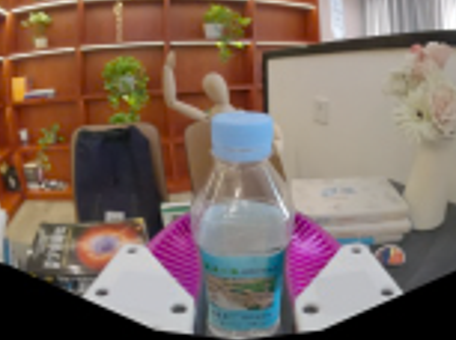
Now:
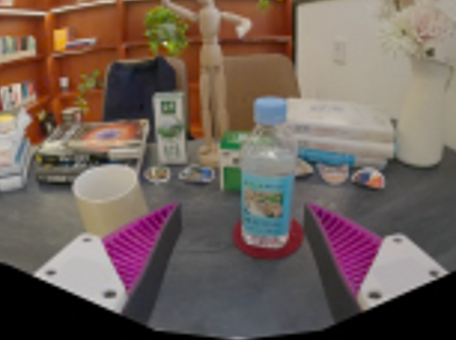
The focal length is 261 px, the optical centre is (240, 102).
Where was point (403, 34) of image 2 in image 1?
[420, 117]
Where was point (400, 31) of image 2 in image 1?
[416, 113]
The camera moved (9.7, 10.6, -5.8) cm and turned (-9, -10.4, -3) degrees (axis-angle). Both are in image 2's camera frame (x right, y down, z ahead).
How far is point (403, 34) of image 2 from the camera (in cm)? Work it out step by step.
Match in image 1: (420, 117)
Lens distortion: too large to triangulate
Estimated depth ≈ 37.4 cm
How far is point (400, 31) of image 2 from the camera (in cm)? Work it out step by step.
Match in image 1: (416, 113)
Lens distortion: too large to triangulate
Estimated depth ≈ 38.0 cm
